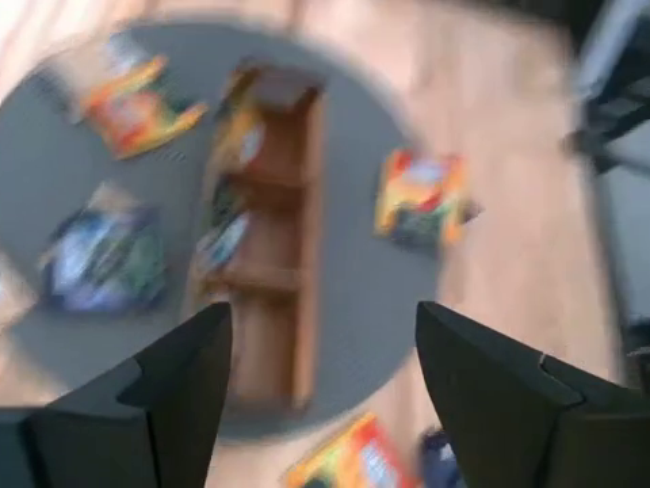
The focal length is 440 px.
distance camera pixel 559,167
I need it in centimeters. Digits only.
48.2
Distance of pixel 251,251 from the lens (centimeters)? Digits only.
32.2
Pixel 103,431 — depth (centimeters)? Digits only.
4.5
dist pixel 493,210 to pixel 103,431 (centimeters)? Digits only.
42.7
